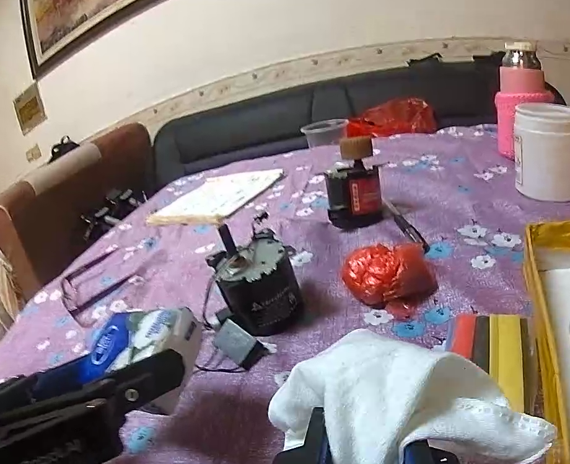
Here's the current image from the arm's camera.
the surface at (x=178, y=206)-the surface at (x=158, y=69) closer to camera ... the surface at (x=178, y=206)
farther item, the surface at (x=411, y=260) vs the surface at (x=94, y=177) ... the surface at (x=94, y=177)
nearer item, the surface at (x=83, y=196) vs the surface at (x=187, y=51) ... the surface at (x=83, y=196)
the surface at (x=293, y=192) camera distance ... 57 centimetres
